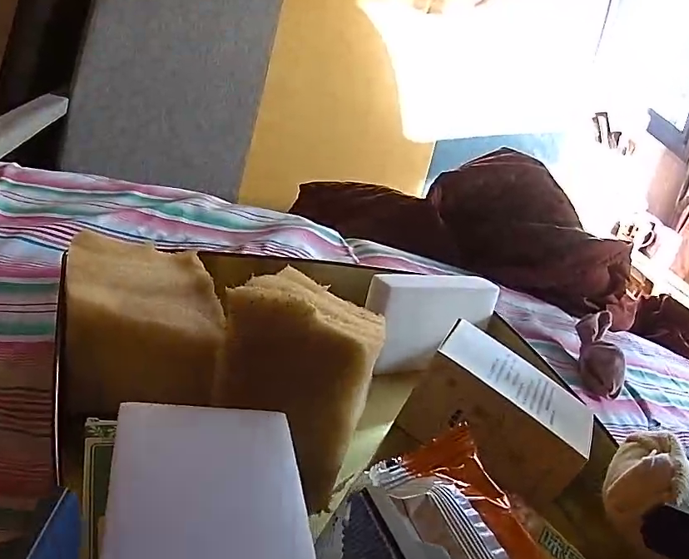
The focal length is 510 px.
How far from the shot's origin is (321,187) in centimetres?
74.1

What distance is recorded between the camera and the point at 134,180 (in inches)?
36.37

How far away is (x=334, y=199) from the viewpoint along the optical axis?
710mm

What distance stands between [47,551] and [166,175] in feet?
3.103

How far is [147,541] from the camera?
0.334 feet

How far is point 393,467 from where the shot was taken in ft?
0.583

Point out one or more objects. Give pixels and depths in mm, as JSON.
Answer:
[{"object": "white foam block", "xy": [210, 550], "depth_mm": 104}]

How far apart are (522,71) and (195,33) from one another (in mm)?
746

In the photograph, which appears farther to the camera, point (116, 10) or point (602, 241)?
point (116, 10)

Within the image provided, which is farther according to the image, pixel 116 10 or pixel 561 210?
pixel 116 10

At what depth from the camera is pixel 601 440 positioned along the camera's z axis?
0.816 ft

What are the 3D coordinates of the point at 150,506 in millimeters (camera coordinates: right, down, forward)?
(-47, 57, 112)

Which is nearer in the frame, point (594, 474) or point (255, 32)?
point (594, 474)

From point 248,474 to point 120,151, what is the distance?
3.017 feet

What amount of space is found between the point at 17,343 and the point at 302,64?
862 mm

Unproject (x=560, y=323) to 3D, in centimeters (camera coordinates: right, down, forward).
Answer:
(25.6, 4.1, 56.2)

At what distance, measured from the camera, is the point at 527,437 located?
8.83 inches

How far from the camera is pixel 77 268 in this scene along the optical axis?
19.9cm
